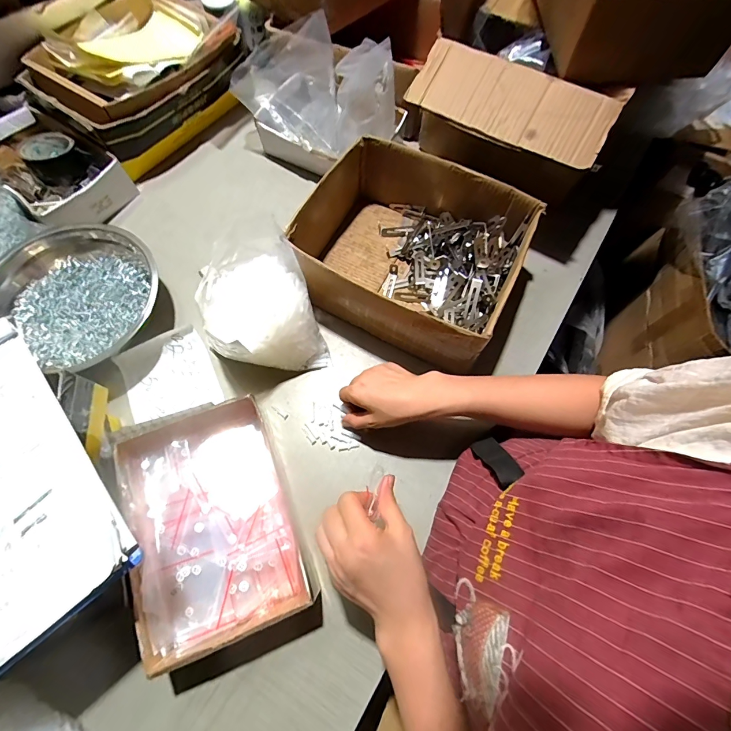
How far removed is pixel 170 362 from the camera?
0.550 meters

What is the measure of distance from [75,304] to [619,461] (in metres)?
0.723

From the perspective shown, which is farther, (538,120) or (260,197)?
(260,197)

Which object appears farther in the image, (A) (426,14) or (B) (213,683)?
(A) (426,14)

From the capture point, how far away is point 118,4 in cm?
70.2

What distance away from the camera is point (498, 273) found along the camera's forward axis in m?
0.581

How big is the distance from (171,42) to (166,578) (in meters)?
0.970

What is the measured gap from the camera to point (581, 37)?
1.829 ft

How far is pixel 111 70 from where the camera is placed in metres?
0.607

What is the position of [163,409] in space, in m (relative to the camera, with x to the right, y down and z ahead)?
(-0.294, 0.064, 0.524)

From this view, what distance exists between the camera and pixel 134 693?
0.404 meters

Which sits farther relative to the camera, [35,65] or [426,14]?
[426,14]

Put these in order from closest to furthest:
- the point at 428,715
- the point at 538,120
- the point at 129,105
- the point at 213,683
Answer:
1. the point at 428,715
2. the point at 213,683
3. the point at 538,120
4. the point at 129,105

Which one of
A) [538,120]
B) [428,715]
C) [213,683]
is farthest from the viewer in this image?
[538,120]

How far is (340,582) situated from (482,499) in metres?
0.163

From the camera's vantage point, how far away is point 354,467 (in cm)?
50.0

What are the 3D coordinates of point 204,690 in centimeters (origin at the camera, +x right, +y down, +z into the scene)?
(-18.0, 36.3, 40.3)

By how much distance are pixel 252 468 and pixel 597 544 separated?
0.378m

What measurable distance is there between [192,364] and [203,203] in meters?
0.330

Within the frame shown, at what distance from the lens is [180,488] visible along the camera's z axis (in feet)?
1.463

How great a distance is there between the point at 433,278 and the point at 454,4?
0.494m

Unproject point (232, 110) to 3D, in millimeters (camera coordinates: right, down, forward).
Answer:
(-259, -497, 703)

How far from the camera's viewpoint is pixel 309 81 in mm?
673
